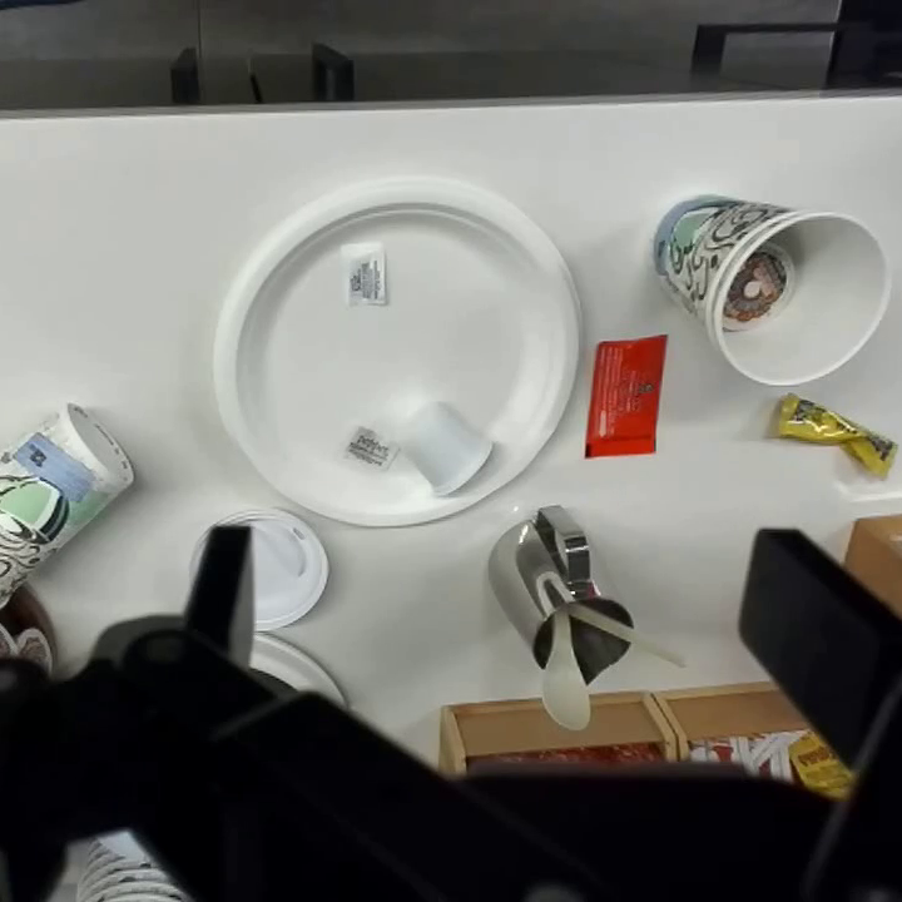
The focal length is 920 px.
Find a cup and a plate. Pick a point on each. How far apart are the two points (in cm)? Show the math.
Cup: at (772, 271), depth: about 54.1 cm
Plate: at (399, 305), depth: about 55.8 cm
Gap in the image plane: about 21.9 cm
Depth gap = 55.8 - 54.1 = 1.7 cm
Straight-line distance = sqrt(gap in the image plane^2 + depth gap^2) = sqrt(21.9^2 + 1.7^2) = 22.0 cm
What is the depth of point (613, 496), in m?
0.64
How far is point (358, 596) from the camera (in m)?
0.66
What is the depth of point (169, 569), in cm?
62.9
